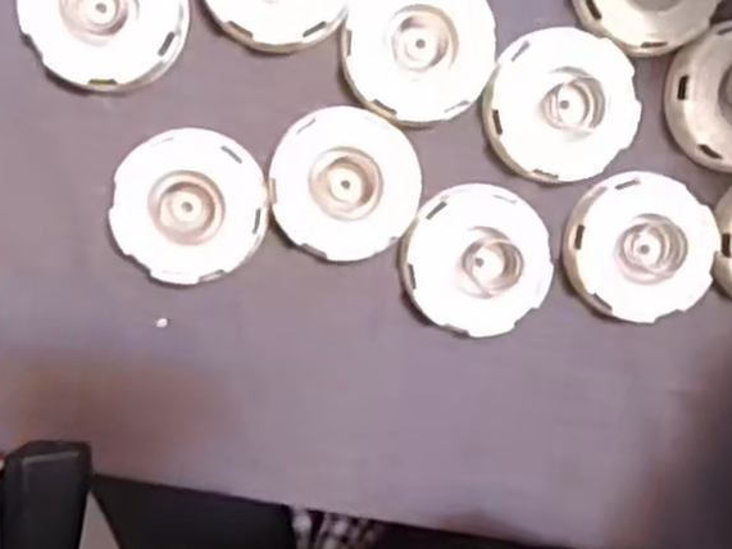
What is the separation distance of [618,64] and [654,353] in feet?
0.420

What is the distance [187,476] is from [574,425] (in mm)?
172

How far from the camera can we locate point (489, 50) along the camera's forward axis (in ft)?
1.329

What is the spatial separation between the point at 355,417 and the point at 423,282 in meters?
0.069

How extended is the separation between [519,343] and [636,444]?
0.231 feet

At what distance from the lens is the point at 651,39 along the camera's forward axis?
0.407 meters

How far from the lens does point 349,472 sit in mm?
437

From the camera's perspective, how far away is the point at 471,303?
41.6 cm

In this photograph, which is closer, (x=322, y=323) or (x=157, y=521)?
(x=322, y=323)

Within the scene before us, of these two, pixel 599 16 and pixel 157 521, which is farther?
pixel 157 521

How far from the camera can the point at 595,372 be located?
0.435m

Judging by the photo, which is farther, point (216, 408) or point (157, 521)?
point (157, 521)

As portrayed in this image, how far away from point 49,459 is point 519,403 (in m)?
0.200

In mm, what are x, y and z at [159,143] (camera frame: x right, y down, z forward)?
(-83, -53, 404)

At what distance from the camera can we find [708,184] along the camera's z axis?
0.430 m

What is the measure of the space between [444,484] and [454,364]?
0.054m

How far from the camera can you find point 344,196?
413 millimetres

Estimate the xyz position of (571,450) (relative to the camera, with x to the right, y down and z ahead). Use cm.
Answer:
(9.1, 7.8, 43.7)

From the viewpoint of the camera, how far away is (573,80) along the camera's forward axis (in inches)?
16.02

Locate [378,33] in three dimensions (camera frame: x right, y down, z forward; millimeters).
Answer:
(5, -96, 398)

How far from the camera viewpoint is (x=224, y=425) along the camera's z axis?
434 mm
